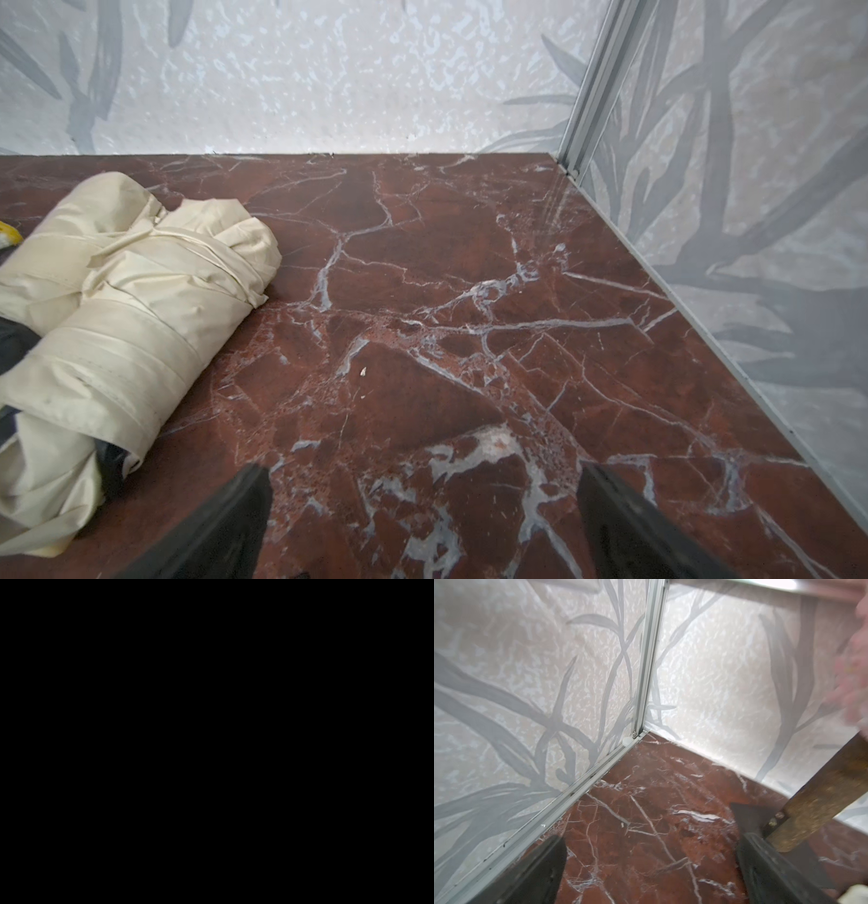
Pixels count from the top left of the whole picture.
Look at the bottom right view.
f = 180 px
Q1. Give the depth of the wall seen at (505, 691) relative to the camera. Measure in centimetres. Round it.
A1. It's roughly 24 cm from the lens.

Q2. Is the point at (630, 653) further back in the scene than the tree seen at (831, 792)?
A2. Yes.

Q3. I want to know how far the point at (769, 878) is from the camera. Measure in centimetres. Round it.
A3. It's roughly 7 cm from the lens.

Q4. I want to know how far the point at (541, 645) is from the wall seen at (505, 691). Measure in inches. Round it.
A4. My estimate is 3 in.

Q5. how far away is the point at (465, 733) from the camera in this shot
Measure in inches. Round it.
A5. The depth is 8 in.

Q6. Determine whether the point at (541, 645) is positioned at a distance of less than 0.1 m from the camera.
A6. No.

